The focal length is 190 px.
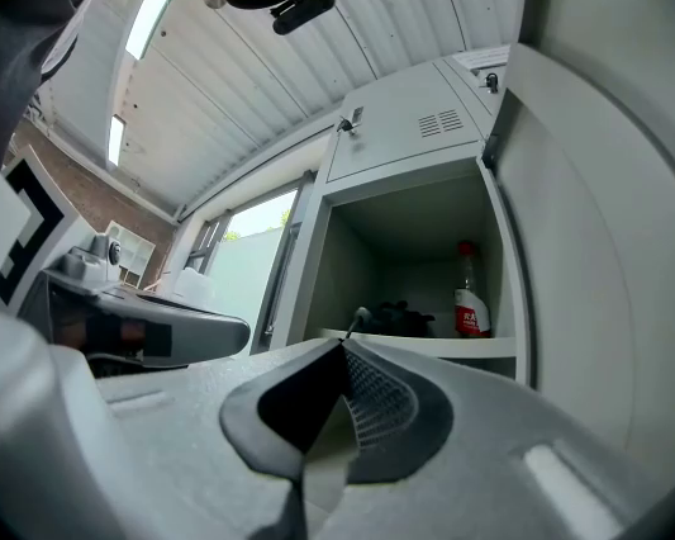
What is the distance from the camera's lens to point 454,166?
0.660 feet

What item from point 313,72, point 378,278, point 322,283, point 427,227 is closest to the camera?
point 322,283

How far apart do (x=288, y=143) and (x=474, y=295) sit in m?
1.92

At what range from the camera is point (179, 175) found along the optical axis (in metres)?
2.35

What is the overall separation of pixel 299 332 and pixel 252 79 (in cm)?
203.6

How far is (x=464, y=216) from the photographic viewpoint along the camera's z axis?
32.2 centimetres

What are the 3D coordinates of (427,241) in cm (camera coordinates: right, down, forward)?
(21.7, -6.6, 42.9)

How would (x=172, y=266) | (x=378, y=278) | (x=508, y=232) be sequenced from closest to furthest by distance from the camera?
(x=508, y=232)
(x=378, y=278)
(x=172, y=266)

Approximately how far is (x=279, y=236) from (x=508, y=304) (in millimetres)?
1694

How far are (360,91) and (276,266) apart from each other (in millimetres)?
1210

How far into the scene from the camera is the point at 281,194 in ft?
6.68

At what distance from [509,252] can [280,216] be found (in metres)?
1.94

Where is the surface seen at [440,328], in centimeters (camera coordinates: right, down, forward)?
(25.8, 15.5, 44.5)

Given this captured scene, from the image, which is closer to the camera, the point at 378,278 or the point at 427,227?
the point at 427,227

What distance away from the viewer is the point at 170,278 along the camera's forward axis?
2.83 meters

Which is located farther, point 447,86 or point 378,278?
point 378,278

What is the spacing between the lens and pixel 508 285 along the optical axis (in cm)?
20.0

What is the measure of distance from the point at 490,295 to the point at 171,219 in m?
4.76

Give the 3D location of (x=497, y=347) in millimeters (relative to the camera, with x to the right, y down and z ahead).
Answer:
(163, 86, 158)

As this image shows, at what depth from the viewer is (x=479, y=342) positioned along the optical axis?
0.17 m

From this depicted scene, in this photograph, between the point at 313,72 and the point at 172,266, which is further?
the point at 172,266

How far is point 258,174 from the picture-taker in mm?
1891

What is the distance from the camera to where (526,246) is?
127 mm
